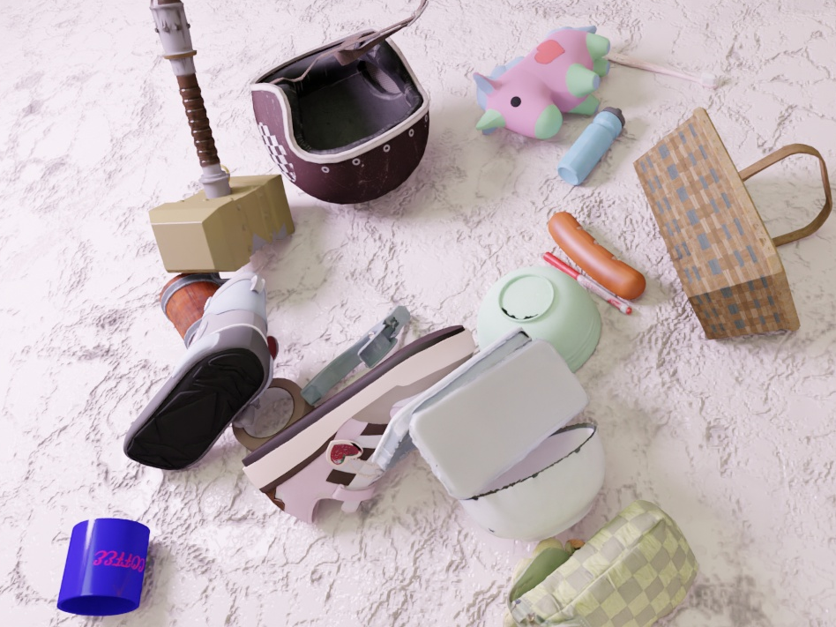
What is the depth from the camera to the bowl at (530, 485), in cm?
79.7
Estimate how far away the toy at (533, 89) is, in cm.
114.2
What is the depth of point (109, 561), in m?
0.86
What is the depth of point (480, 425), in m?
0.77
